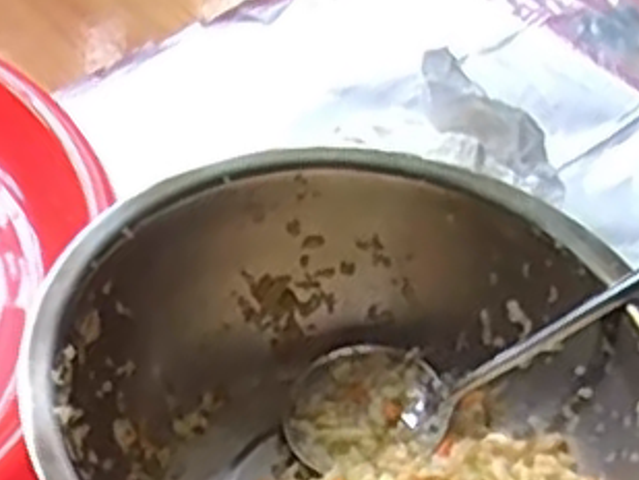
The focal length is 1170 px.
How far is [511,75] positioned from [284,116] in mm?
116

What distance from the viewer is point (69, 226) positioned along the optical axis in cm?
42.1

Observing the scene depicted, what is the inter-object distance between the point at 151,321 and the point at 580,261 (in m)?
0.138

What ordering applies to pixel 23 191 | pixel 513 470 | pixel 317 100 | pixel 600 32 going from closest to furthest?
pixel 513 470
pixel 23 191
pixel 317 100
pixel 600 32

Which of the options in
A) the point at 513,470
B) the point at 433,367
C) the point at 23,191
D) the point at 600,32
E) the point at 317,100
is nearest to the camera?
the point at 513,470

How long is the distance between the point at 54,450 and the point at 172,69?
10.92 inches

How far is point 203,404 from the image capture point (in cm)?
40.0

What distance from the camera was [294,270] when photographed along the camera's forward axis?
1.357 ft

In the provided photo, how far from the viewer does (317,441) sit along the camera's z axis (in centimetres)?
38.8

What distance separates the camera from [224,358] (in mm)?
408

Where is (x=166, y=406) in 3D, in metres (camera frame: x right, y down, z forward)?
(-0.052, 0.056, 0.391)

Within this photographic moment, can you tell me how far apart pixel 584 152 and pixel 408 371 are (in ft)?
0.572

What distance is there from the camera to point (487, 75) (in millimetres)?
558

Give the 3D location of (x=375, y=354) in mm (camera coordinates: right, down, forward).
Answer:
(19, 40, 409)

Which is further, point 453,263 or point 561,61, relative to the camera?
point 561,61

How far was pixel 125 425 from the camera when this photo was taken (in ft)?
1.223

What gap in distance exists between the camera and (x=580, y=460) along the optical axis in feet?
1.233

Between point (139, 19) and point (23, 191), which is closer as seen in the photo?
point (23, 191)

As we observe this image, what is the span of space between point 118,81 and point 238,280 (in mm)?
162

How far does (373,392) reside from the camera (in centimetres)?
40.3

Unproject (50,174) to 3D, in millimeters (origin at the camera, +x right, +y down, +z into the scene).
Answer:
(-103, -25, 441)

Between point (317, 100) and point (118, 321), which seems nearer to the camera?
point (118, 321)

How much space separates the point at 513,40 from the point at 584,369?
24.0 centimetres
